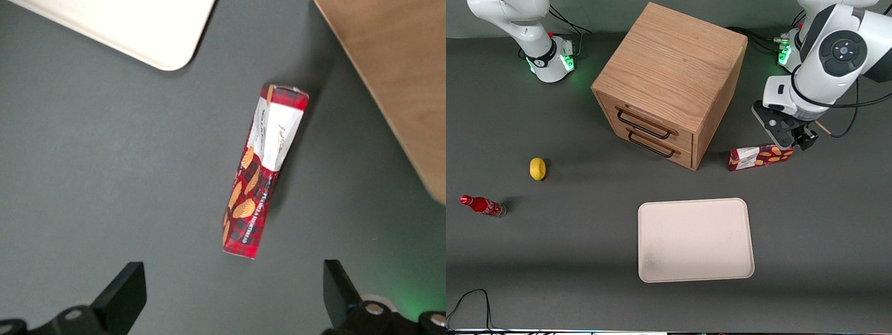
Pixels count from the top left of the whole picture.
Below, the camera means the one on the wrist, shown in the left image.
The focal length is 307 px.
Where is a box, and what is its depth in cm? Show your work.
Pixel: (265, 169)
Opposite edges: (232, 254), (288, 87)
Size in the image = sqrt((288 - 232)^2 + (254 - 87)^2) = 176 px
True size ≈ 21.1 cm
Depth = focal length * true size / size in the image = 307 * 21.1 / 176 = 36.8 cm
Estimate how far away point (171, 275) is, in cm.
49.4
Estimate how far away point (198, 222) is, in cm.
47.4
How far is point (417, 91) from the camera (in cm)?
31.3
